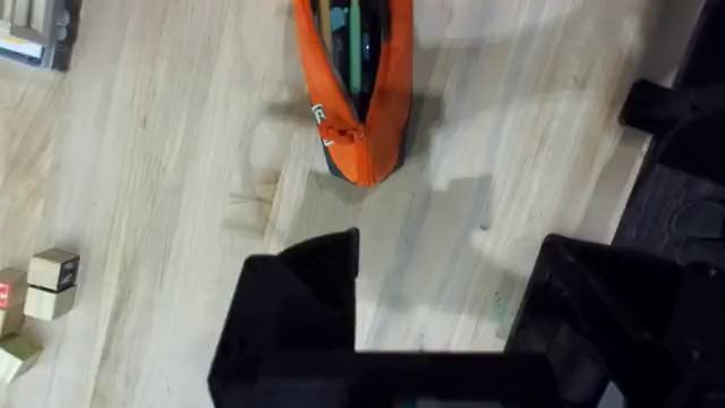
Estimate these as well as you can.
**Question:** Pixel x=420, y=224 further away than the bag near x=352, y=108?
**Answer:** yes

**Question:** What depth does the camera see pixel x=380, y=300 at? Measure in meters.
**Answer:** 0.45 m

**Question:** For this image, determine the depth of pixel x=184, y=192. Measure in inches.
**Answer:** 17 in

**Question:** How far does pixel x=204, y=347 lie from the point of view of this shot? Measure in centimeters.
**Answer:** 45 cm

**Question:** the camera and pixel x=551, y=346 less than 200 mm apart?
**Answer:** no

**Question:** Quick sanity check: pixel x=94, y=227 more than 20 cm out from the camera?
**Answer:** yes

